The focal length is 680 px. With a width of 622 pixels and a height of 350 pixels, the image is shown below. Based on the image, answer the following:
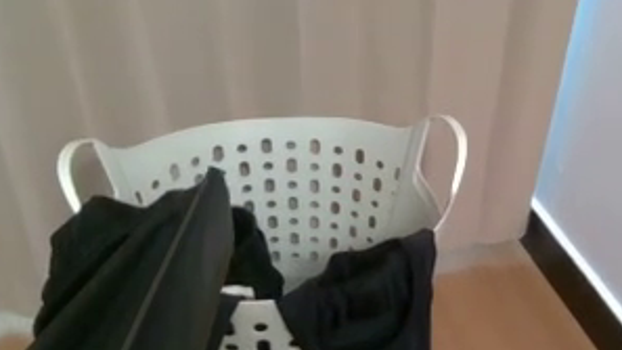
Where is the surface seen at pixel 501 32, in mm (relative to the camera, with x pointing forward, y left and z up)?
(997, -281, 209)

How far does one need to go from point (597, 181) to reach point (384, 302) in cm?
48.5

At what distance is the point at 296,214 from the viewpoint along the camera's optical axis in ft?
3.64

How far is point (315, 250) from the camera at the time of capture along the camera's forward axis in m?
1.13

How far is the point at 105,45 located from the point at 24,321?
0.49 metres

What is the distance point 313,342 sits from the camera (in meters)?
0.72

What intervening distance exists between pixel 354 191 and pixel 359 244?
0.09 meters

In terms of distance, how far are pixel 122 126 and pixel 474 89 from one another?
0.50 m

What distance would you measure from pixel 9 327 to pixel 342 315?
664 millimetres

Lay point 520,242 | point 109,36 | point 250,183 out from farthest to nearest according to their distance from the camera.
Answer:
point 520,242 → point 250,183 → point 109,36

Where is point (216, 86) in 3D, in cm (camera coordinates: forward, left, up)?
(98.5, 12.2, 11.7)

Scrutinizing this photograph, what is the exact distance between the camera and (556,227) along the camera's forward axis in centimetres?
116.0

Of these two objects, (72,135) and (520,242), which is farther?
(520,242)

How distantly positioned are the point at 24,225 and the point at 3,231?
0.145 feet

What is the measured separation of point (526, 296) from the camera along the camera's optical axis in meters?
1.16

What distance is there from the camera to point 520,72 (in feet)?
3.42

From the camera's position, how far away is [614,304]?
1005 millimetres

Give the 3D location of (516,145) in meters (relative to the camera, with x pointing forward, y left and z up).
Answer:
(1.124, -0.346, 0.050)

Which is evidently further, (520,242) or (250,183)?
(520,242)

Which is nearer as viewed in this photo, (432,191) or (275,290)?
(275,290)

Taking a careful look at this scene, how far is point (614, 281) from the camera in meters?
1.00

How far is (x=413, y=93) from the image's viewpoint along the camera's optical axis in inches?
40.23

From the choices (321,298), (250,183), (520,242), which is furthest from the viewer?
(520,242)
